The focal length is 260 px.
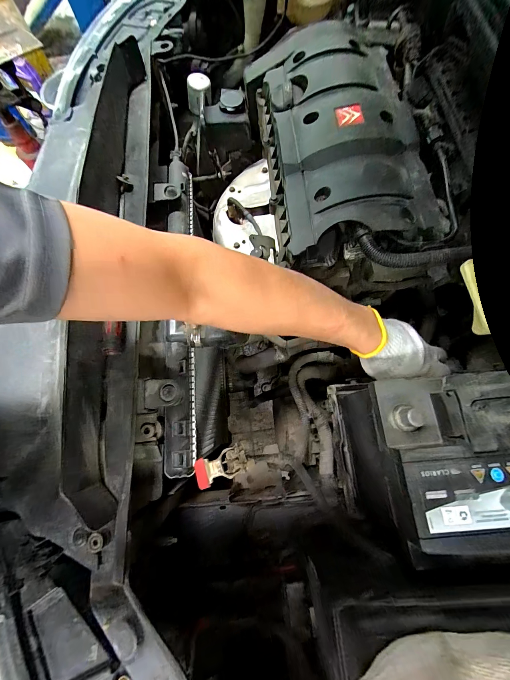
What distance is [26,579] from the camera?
29.0cm

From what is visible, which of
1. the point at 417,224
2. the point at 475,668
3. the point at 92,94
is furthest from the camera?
the point at 92,94

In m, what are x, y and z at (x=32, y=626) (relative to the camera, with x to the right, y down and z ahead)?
(-0.238, 0.306, 0.274)

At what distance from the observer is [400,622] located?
0.699ft

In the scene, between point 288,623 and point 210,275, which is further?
point 288,623

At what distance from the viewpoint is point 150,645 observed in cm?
25.6

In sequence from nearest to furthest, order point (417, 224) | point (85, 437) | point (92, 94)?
point (85, 437)
point (417, 224)
point (92, 94)

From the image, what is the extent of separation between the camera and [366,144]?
35.2 cm

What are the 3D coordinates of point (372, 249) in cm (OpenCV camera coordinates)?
(15.3, -11.8, 33.3)

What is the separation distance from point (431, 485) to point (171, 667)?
0.981 feet

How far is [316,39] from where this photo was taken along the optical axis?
1.388ft

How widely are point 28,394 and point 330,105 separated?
63.2cm

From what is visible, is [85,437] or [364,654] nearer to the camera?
[364,654]

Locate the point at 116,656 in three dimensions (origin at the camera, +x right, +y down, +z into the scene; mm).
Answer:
(-142, 325, 263)

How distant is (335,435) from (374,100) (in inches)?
20.35

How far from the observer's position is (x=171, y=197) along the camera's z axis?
0.437 meters

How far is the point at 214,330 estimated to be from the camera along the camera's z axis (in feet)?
1.271

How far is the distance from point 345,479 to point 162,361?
341 millimetres

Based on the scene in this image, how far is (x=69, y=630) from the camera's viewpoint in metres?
0.274

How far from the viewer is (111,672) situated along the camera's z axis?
0.852 ft

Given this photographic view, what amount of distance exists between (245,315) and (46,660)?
410 millimetres

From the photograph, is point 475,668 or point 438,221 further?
point 438,221

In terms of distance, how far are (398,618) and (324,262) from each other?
1.270ft
